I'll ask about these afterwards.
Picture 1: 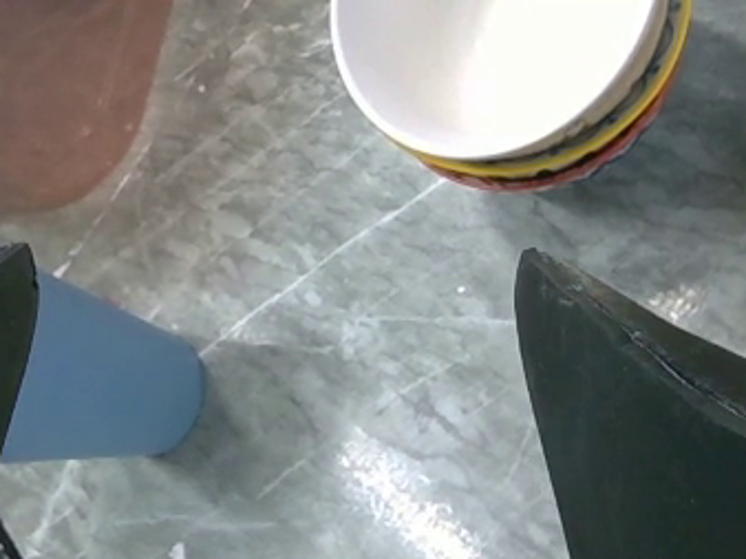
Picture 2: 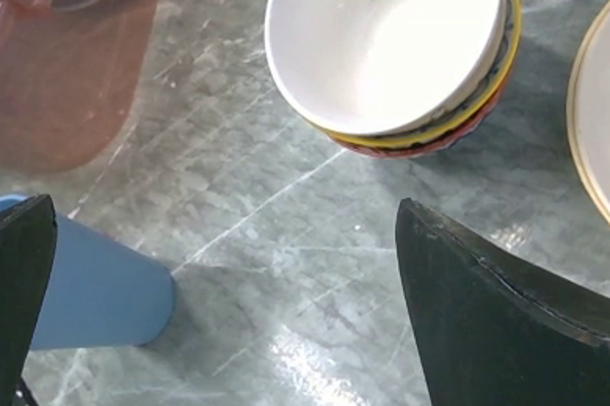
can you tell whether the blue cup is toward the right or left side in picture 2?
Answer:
left
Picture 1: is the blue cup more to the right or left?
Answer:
left
